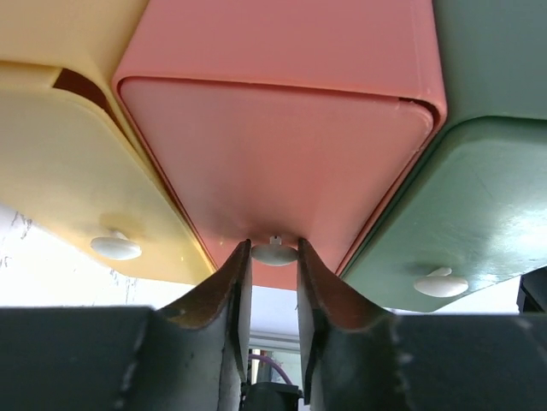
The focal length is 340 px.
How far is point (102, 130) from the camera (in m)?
0.08
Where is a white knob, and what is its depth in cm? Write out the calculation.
Position in the image: (114, 247)
Edges: (91, 245), (138, 245)
Span in pixels = 138 − 91 = 47 px
Actual span ≈ 1.9 cm
Distance from the camera = focal length × actual span ÷ span in pixels = 340 × 1.9 ÷ 47 = 13.7 cm
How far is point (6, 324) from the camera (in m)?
0.03
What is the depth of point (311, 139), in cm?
7.8
